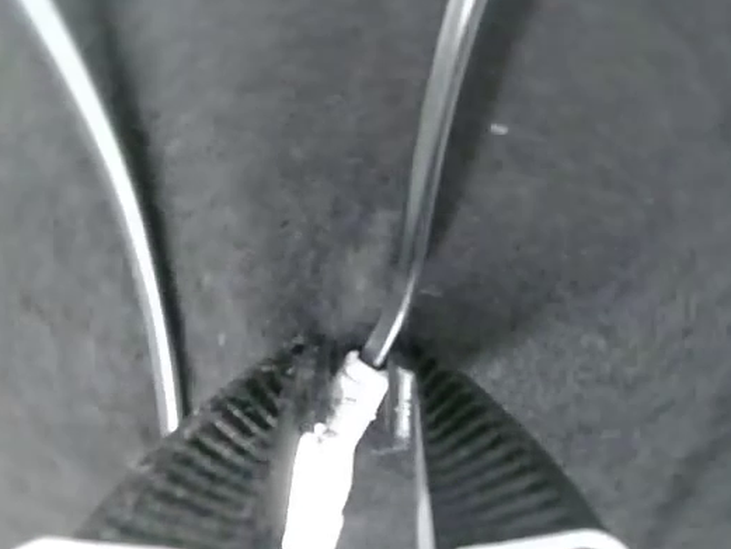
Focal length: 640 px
closer to camera (the white plug near [323, 465] vs the point at [125, 14]): The point at [125, 14]
closer to camera (the point at [505, 511] vs the point at [61, 325]): The point at [505, 511]
closer to camera (the point at [213, 322] vs the point at [688, 65]): The point at [688, 65]
distance between the point at [505, 511] and the white plug near [323, 465]: 4.6 cm
depth to the point at [313, 298]: 11.2 cm
measured depth of the point at [575, 358]: 11.4 cm
